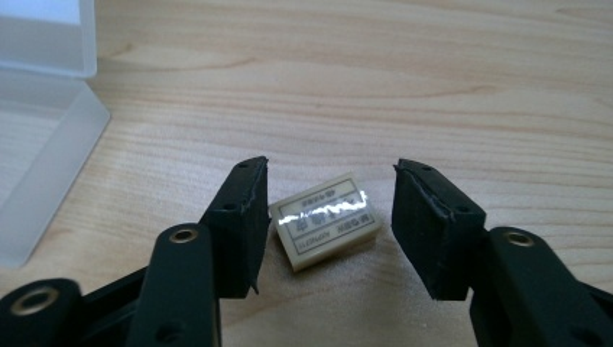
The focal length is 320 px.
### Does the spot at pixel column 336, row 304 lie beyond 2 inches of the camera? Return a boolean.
true

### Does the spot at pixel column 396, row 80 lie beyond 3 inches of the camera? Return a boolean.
true

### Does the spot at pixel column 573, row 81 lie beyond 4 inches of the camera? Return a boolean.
true

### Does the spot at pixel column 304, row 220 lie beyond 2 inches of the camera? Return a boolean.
true

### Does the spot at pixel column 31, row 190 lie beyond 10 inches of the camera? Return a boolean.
false

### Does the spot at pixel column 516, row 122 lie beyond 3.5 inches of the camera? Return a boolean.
true

